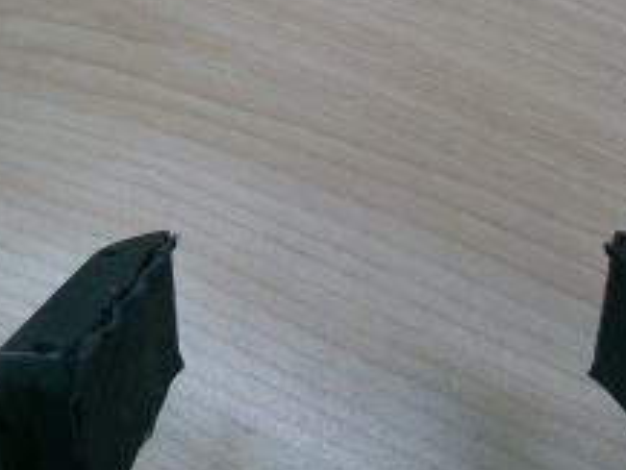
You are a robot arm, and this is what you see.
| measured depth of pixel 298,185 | 6 inches |
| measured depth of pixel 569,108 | 7 inches |
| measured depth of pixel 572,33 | 7 inches |
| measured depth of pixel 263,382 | 5 inches |
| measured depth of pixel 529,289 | 6 inches |
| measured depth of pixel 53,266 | 6 inches |
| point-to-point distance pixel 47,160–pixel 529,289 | 5 inches |
